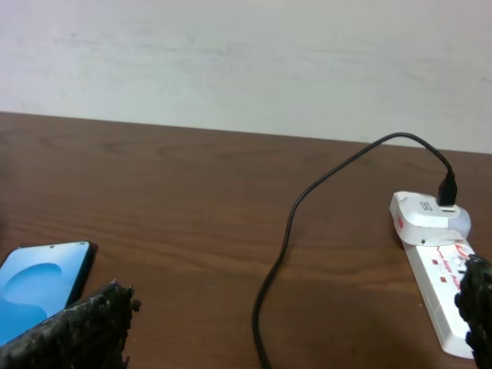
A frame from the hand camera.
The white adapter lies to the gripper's right.
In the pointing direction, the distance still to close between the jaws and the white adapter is 20 cm.
